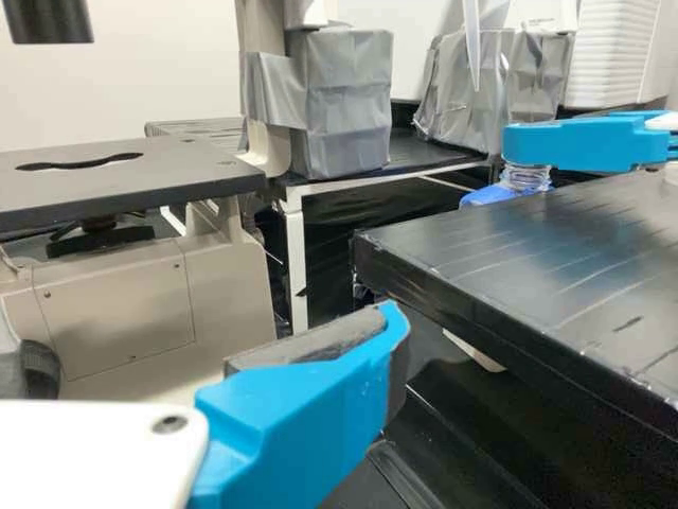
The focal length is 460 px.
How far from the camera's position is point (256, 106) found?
1.190 feet

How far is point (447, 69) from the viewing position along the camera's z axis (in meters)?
0.498

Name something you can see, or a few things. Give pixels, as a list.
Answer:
- small clear bottle [524,174]

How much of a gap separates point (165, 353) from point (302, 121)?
204 millimetres

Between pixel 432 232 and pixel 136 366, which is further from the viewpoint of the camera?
pixel 136 366

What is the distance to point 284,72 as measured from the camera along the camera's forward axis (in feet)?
1.135

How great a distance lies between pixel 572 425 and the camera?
33.9 cm

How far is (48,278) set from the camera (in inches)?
11.90

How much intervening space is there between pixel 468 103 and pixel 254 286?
287 millimetres

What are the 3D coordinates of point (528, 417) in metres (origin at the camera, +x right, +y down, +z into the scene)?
(0.140, 0.121, 0.347)

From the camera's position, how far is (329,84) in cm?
35.9

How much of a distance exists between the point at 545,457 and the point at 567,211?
0.538 ft

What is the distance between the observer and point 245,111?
1.269 feet

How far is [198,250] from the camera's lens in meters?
0.336

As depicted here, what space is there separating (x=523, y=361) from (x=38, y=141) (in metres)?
0.832

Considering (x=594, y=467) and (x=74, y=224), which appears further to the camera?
(x=74, y=224)

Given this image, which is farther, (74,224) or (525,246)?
(74,224)

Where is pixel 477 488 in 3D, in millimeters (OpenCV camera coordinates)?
(87, 147, 294)
